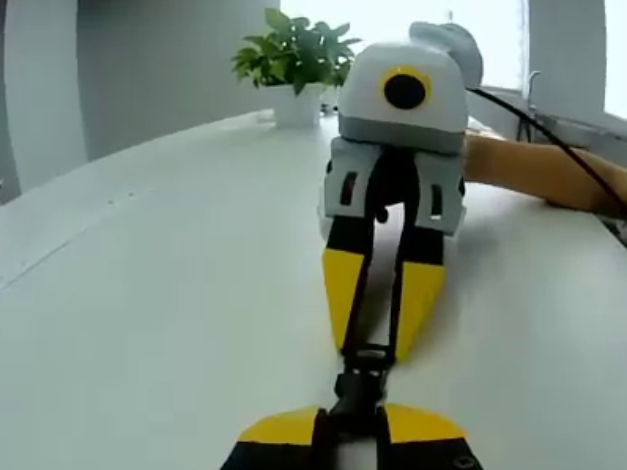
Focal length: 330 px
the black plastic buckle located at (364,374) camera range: 0.128 m
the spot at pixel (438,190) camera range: 0.179 m
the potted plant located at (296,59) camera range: 0.801 m
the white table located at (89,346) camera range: 0.157 m
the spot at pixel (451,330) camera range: 0.156 m
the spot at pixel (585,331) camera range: 0.136 m
